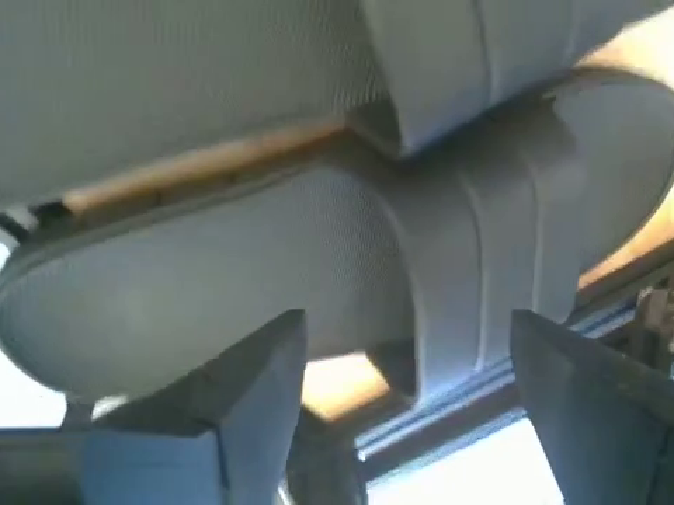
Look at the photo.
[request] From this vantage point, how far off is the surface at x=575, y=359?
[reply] The surface at x=575, y=359 sits about 74 millimeters away.
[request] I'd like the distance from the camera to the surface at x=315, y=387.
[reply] It's roughly 269 millimeters from the lens.
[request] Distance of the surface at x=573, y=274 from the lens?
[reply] 168 millimeters or so.
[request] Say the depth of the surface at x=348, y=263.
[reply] 186 millimeters from the camera.
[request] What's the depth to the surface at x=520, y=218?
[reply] About 142 millimeters from the camera.
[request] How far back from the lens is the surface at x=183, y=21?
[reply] Estimated at 129 millimeters.
